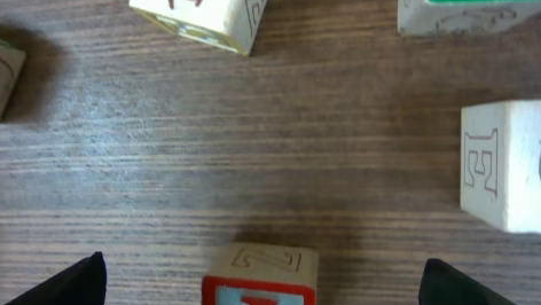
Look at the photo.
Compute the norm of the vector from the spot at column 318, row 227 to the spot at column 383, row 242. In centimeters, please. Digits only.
2.1
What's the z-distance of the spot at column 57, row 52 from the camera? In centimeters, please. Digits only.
13.4
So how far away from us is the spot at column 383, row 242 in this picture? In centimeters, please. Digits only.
12.1
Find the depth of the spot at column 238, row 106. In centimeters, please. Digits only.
12.5
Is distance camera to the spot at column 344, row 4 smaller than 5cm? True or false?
False.
